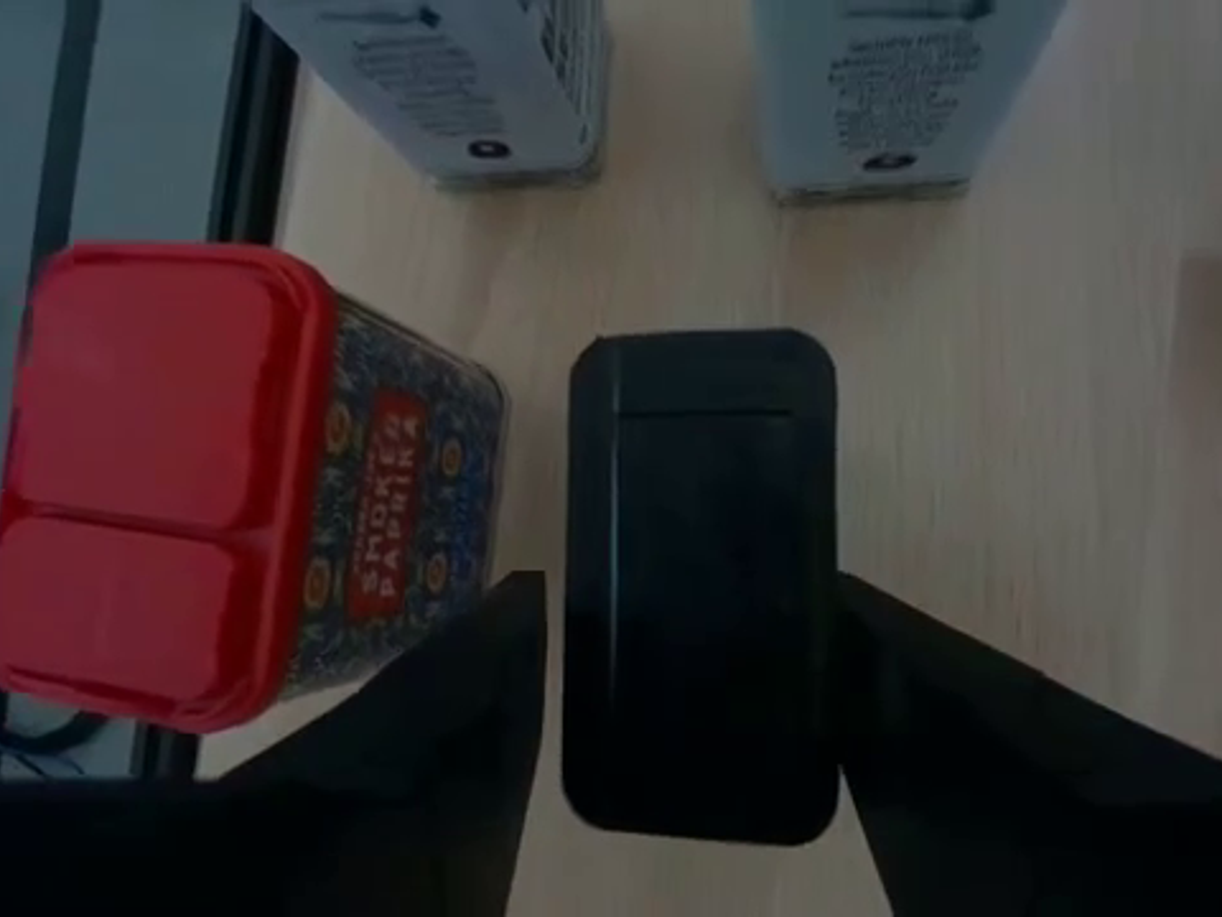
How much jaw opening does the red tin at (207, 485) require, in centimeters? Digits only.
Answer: 8.7
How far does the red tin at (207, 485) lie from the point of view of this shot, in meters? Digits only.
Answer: 0.108
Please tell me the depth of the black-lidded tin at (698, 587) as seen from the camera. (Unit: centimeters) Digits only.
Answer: 8.9
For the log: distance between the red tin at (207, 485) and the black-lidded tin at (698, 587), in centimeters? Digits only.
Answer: 6.6
